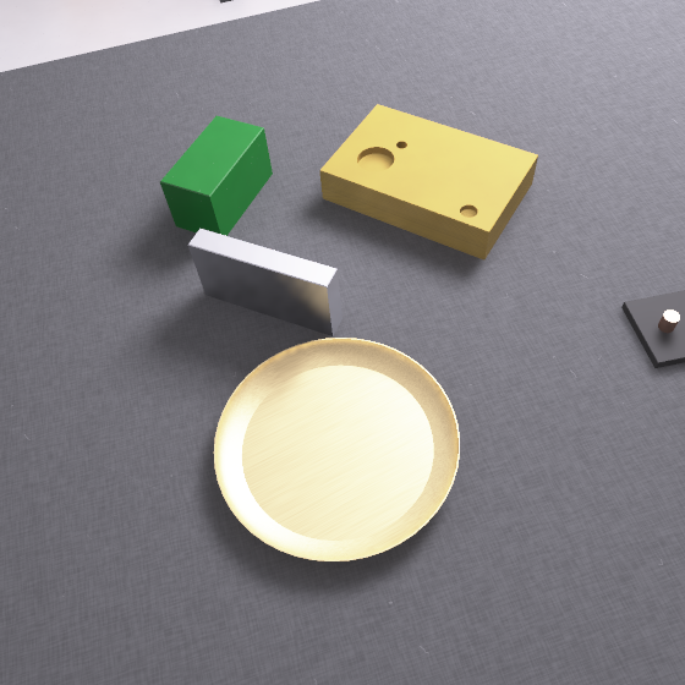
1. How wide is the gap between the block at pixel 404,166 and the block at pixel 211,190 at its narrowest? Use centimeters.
around 7 cm
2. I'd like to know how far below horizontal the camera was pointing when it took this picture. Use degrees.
around 55 degrees
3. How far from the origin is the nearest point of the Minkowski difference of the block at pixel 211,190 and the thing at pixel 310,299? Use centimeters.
around 5 cm
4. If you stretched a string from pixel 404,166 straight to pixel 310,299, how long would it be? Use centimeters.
around 19 cm
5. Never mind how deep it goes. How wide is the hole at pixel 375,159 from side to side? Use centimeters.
around 4 cm
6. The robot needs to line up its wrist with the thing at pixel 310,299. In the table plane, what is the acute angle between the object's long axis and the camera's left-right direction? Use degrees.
around 24 degrees
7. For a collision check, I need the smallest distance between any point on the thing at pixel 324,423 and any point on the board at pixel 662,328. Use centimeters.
around 18 cm
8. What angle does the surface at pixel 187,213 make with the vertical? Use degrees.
around 0 degrees
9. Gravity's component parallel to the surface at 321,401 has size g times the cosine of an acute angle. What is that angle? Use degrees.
around 90 degrees
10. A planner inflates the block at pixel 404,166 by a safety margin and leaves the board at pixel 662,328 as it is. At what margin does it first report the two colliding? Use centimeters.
around 13 cm
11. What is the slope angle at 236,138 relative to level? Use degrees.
around 0 degrees
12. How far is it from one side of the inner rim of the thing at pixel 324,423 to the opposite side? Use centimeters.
around 19 cm
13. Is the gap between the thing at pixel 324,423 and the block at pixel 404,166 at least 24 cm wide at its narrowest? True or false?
false
